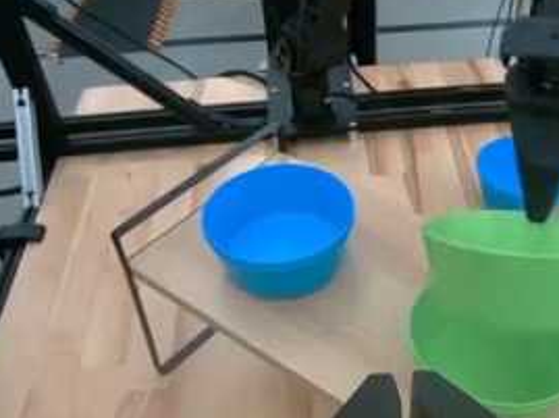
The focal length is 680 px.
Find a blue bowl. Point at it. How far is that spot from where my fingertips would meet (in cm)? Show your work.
Where the fingertips would meet: at (407, 399), depth ≈ 10.9 cm
Blue bowl: at (279, 211), depth ≈ 58.4 cm
Forward = object depth − fingertip depth = 58.4 − 10.9 = 47.5 cm
Right of the fingertips ≈ -6.5 cm
Down from the fingertips ≈ -8.2 cm
Distance = √(forward² + right² + down²) = √(47.5² + (-6.5)² + (-8.2)²) = 48.6 cm
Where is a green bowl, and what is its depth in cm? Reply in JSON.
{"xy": [528, 277], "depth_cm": 38.7}
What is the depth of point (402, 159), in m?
0.90
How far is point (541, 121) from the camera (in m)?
0.41
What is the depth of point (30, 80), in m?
0.85
